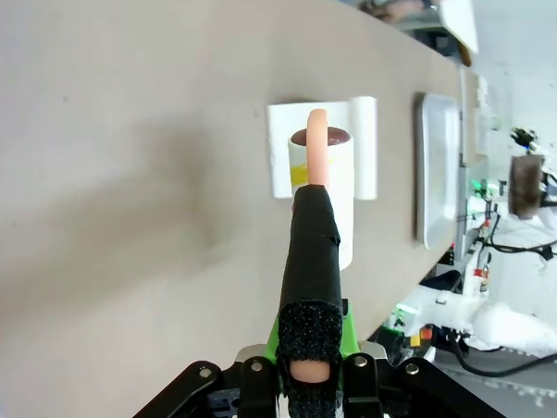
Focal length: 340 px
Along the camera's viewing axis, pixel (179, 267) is 0.29 m out.
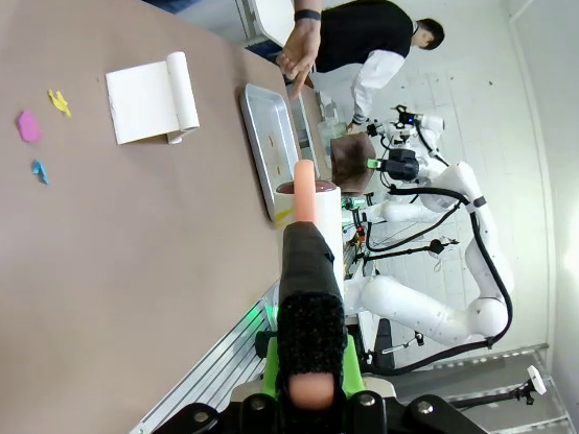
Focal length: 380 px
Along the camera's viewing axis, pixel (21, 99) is 0.32 m out.
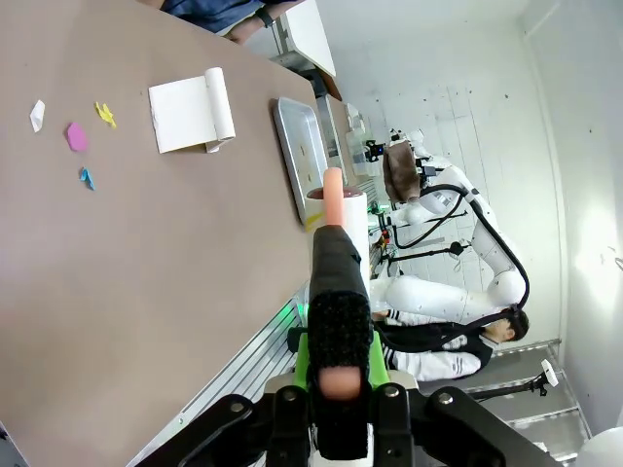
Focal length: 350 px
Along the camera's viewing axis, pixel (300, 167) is 0.97 m out.
